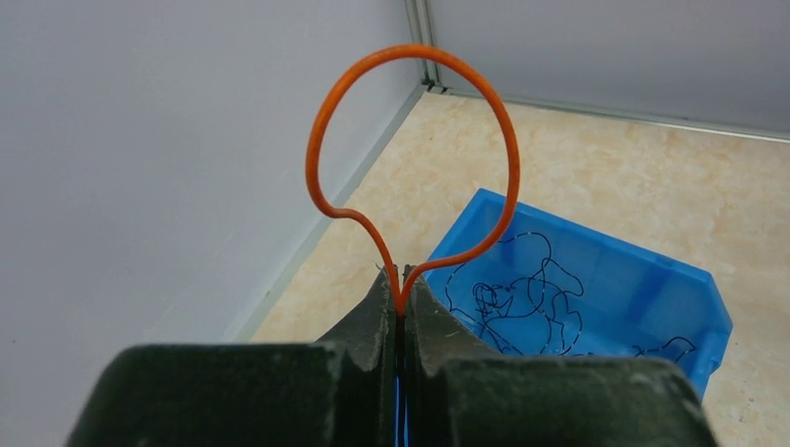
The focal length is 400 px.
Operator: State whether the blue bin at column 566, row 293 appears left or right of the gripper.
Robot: Right.
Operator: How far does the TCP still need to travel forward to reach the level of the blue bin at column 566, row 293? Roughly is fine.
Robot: 14 cm.
